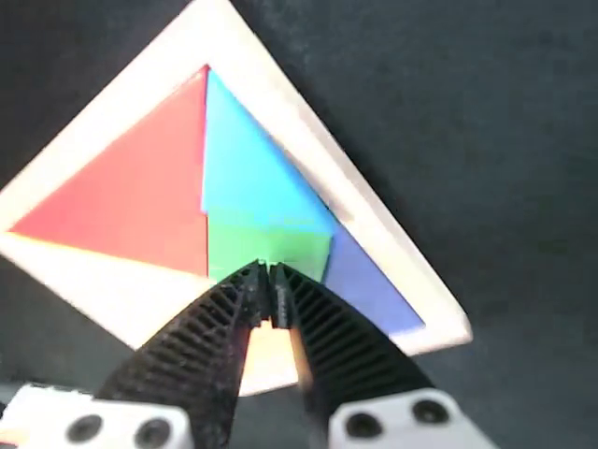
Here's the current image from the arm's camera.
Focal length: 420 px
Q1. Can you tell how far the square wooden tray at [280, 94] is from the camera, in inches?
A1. 4.2 in

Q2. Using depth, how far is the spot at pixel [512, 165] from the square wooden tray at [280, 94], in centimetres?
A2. 6.2 cm

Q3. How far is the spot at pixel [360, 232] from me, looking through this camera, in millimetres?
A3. 126 mm

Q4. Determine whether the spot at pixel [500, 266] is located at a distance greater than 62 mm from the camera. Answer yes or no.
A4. yes

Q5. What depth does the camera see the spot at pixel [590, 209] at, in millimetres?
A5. 114 mm

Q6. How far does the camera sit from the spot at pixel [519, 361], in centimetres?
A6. 15.7 cm

